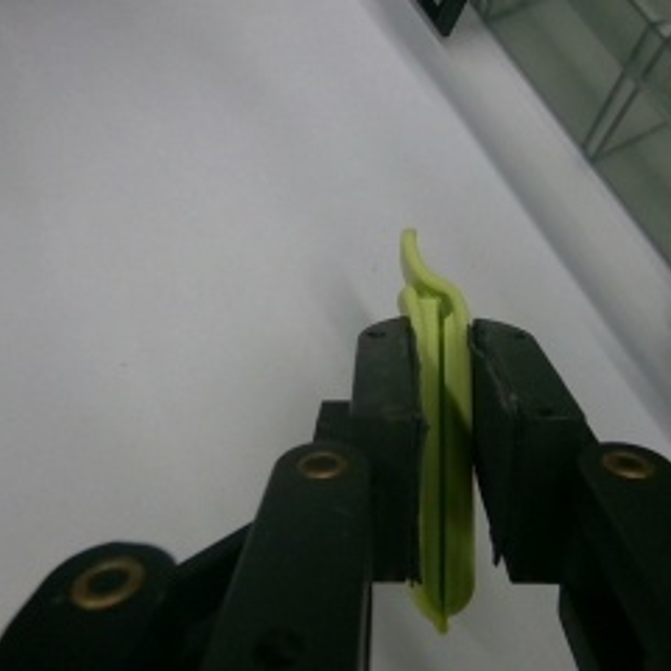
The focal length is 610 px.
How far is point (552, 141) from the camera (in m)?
0.152
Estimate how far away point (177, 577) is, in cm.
6.0
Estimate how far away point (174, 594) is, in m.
0.059
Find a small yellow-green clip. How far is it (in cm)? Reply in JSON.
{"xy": [434, 308], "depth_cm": 8.8}
